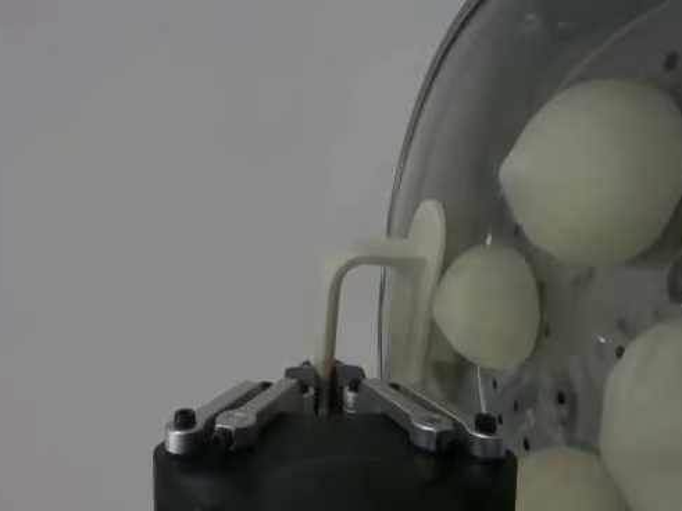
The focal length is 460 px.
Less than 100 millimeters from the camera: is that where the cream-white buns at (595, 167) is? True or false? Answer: False
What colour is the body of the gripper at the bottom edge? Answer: The gripper's body is black.
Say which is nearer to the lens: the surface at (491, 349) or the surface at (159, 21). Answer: The surface at (491, 349)
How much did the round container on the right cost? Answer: I can't tell its price from a photo.
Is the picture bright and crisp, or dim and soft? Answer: It is fairly dim and a little soft, with muted tones.
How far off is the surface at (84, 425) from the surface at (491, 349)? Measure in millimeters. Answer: Roughly 443 millimeters
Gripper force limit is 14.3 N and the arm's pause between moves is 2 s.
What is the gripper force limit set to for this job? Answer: 14.3 N
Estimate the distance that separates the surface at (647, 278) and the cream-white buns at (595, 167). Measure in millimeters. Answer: Roughly 52 millimeters
